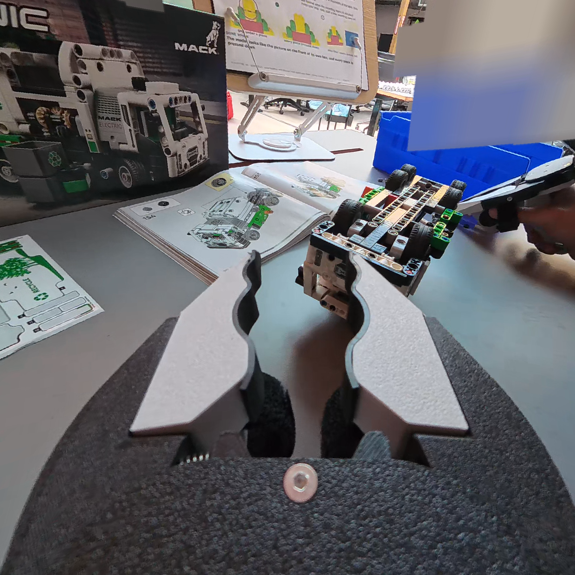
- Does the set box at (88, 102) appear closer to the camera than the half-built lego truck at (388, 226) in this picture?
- nope
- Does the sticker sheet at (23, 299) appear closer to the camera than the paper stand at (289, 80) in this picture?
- yep
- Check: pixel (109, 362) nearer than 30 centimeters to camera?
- yep
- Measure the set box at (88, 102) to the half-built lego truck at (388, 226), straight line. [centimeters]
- A straight line from the set box at (88, 102) to the half-built lego truck at (388, 226) would be 31.6 centimeters long.
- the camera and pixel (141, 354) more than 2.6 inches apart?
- yep
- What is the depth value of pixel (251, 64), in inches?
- Looking through the camera, pixel (251, 64) is about 16.9 inches away.
